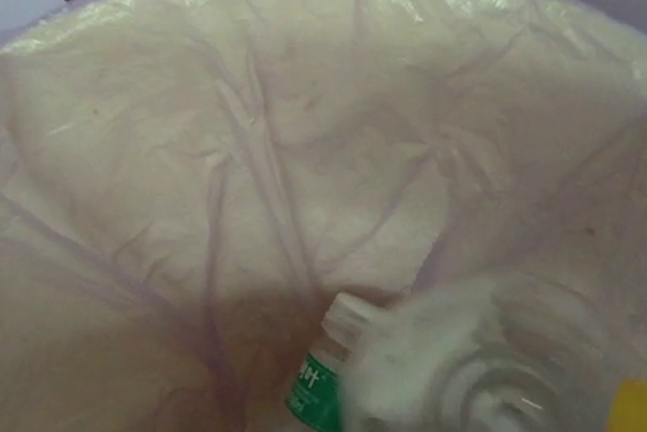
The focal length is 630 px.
Q: Do you need to move left to be aligned with the green-labelled bottle at (321, 391)? (yes/no)
A: no
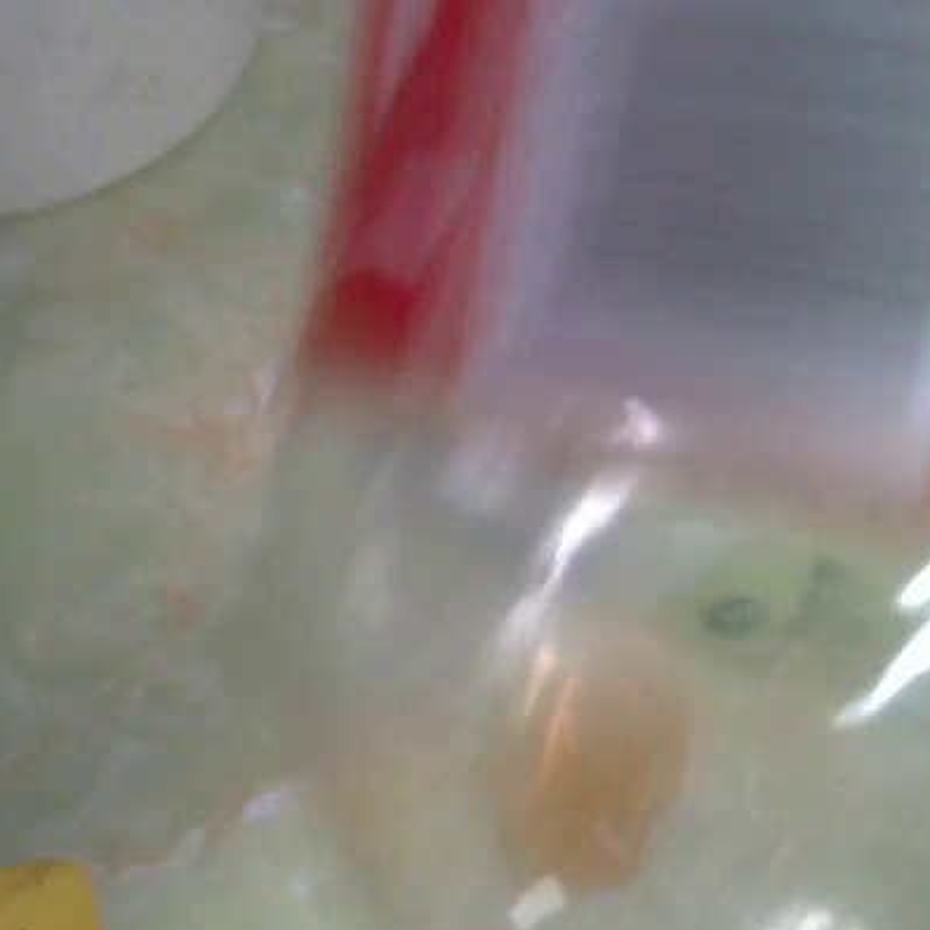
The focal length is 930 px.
Q: Do you need to move left to be aligned with the blurred bottle at (733, 709)? (yes/no)
A: no
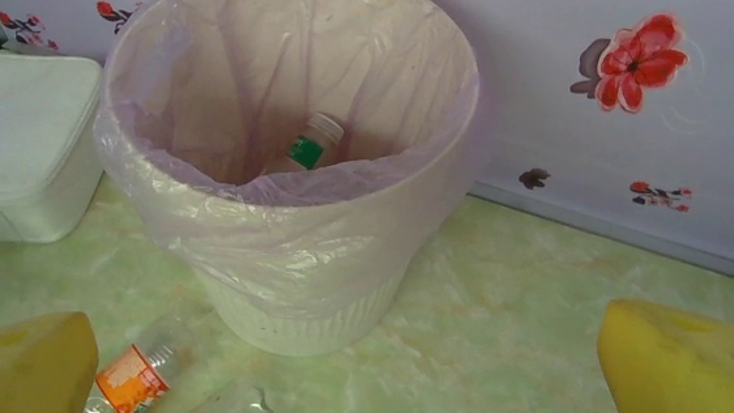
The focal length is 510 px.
Q: Do you need to move left to be aligned with the thin pink liner? (yes/no)
A: yes
